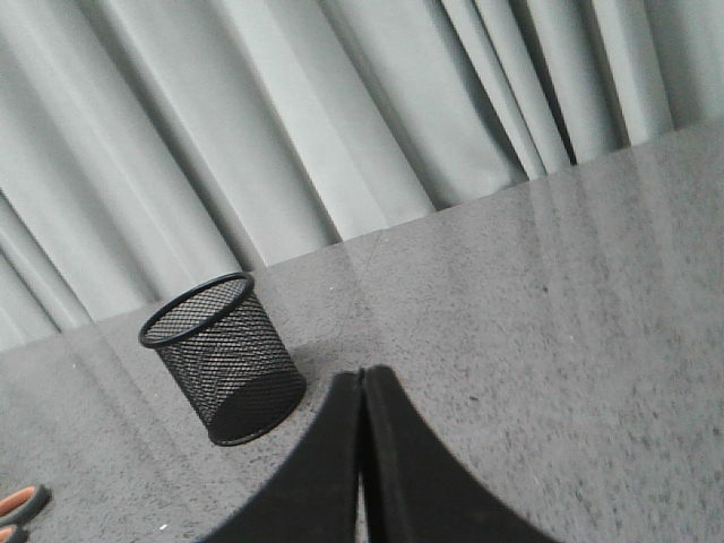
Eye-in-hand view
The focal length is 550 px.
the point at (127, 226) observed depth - 80 cm
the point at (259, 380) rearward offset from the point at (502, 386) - 5 cm
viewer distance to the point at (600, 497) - 25 cm
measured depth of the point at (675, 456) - 25 cm
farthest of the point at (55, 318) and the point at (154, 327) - the point at (55, 318)
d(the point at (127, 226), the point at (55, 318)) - 21 cm
